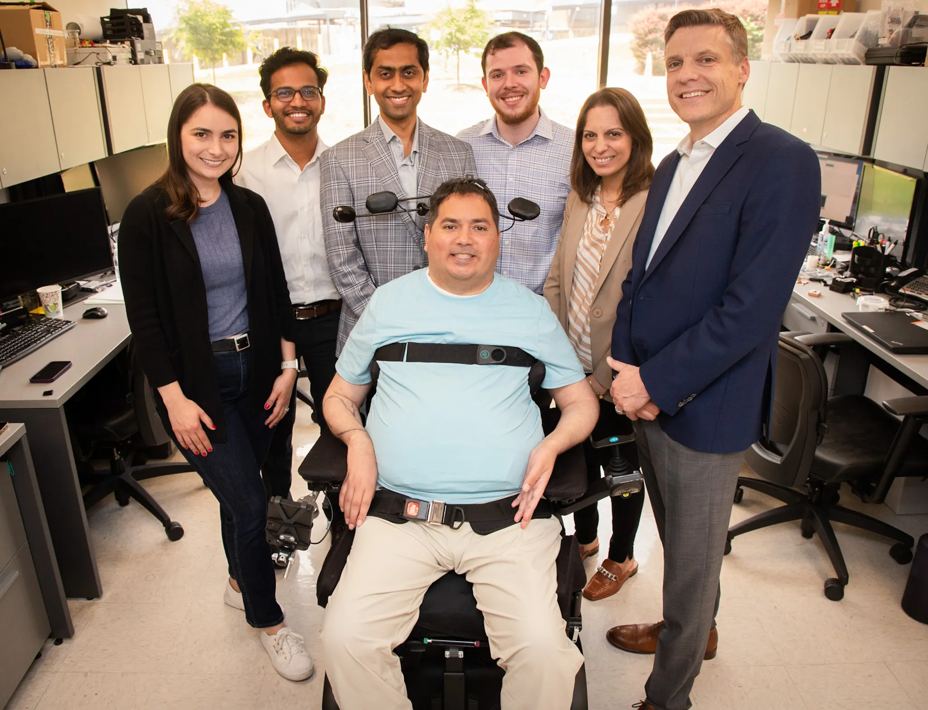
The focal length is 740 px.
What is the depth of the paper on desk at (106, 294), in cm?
331.3
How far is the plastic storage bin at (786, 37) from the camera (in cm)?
444.9
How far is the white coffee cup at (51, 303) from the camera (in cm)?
303.7
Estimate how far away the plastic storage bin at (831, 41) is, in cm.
394.3
